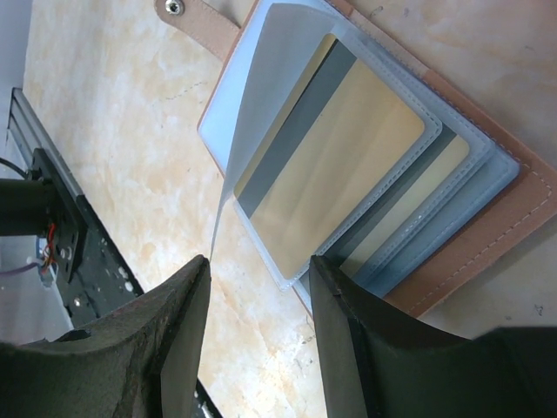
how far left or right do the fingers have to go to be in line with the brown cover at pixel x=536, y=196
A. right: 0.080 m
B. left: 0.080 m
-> A.
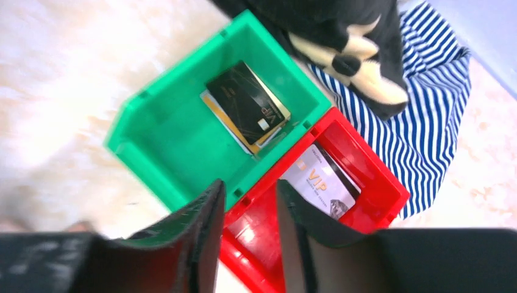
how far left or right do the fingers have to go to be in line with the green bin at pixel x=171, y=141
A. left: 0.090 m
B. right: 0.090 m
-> A.
